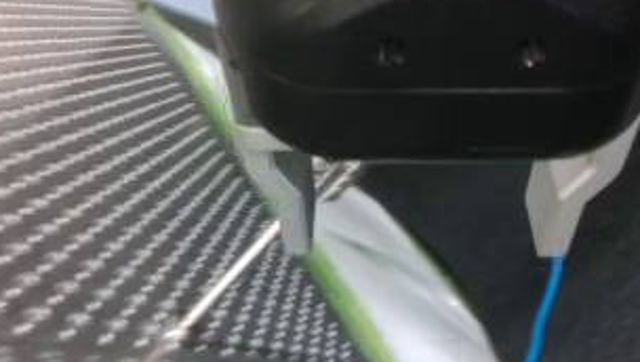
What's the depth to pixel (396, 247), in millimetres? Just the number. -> 892
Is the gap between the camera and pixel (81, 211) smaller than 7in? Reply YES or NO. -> NO.
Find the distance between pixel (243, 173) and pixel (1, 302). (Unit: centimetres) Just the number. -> 36.0
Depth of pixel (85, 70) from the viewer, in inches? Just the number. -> 21.4
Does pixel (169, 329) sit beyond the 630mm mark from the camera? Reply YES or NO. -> NO.
